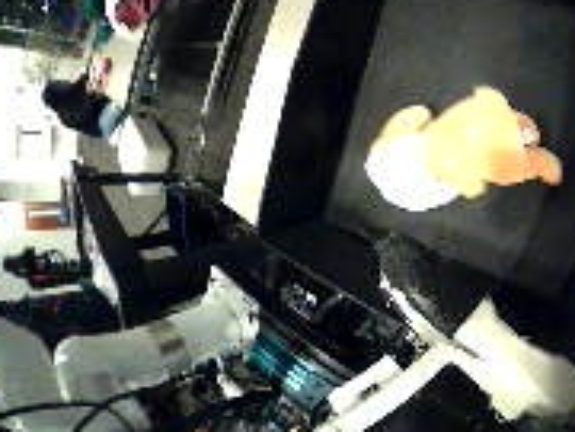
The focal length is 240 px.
(1) Quick one: depth of the spot at pixel <260, 264> in cm?
Solution: Roughly 82.3 centimetres.
(2) Along the viewing direction, how far away is the spot at pixel <234, 161> in cm?
Solution: Roughly 48.4 centimetres.
(3) Depth comparison between the spot at pixel <352, 232> and the spot at pixel <506, 212>: which is farther?
Solution: The spot at pixel <352, 232>.
(4) Who's farther from the camera here, the spot at pixel <292, 120> or the spot at pixel <321, 369>?
Solution: The spot at pixel <321, 369>.
(5) Between the spot at pixel <234, 161> and the spot at pixel <321, 369>, how far is it in cm?
Solution: Roughly 41.2 centimetres.
